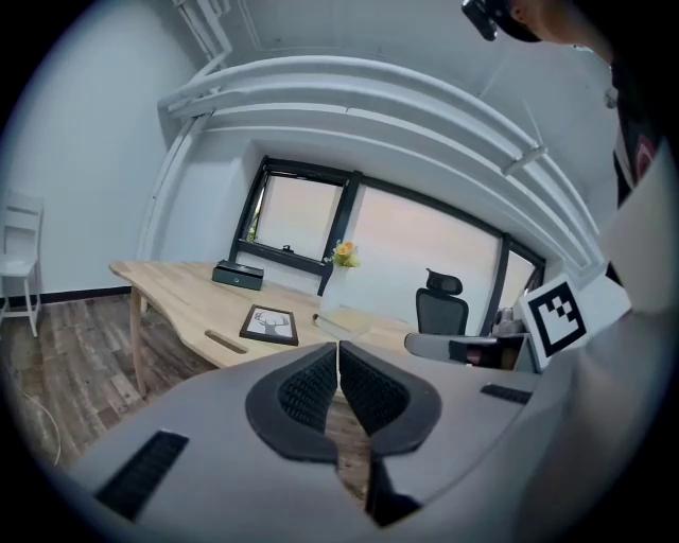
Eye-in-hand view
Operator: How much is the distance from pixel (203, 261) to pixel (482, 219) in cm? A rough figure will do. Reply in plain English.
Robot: It comes to 254 centimetres.
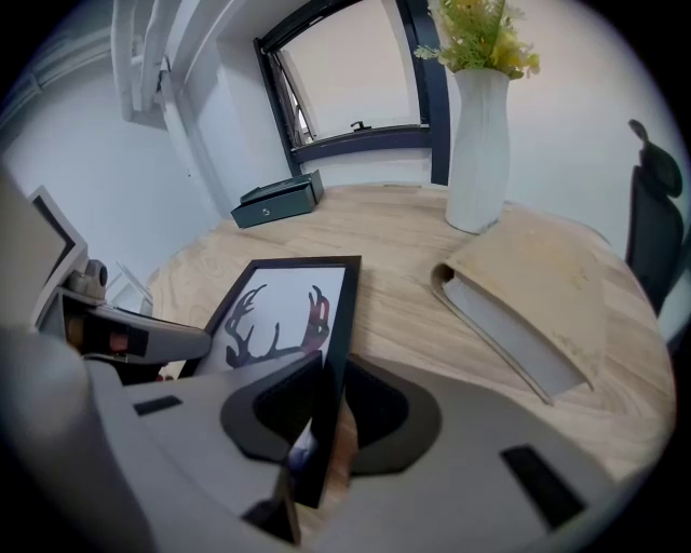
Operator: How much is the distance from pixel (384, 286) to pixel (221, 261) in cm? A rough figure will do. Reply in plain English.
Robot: It comes to 34 centimetres.
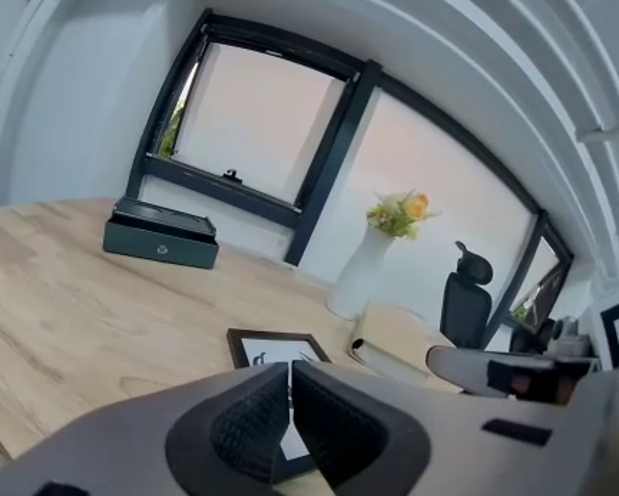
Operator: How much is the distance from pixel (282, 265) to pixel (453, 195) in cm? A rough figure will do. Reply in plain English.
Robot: It comes to 113 centimetres.
